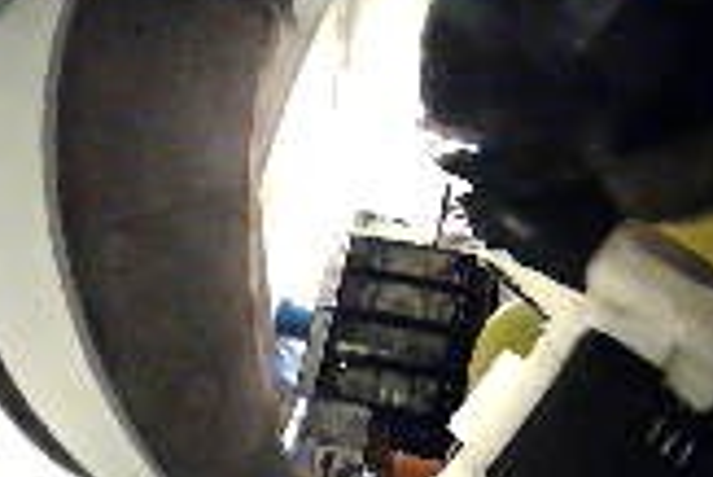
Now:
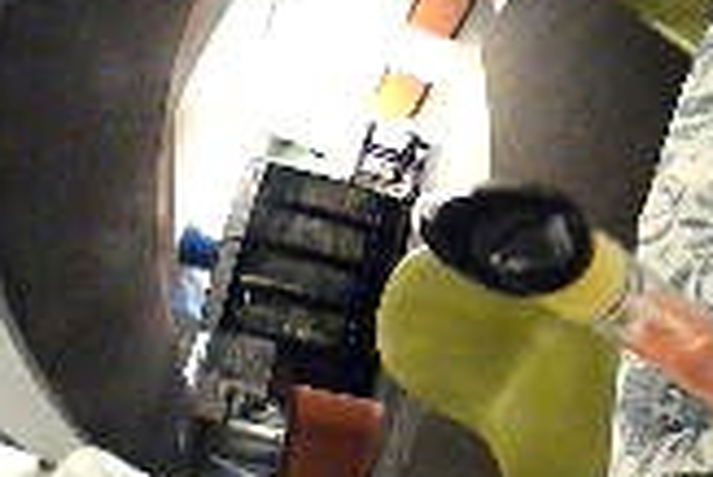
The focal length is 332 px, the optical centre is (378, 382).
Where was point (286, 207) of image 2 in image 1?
[375, 275]
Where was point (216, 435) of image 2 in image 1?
out of view
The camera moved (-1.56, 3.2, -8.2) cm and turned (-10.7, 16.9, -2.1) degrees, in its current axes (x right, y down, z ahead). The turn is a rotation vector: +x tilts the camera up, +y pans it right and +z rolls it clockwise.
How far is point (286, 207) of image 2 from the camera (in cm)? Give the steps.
Same point in image 1: (375, 275)
Lens distortion: too large to triangulate
Depth by eye ≈ 306.8 cm
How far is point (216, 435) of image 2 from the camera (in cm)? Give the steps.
Same point in image 1: out of view, so can't triangulate
Depth by eye ≈ 472.9 cm
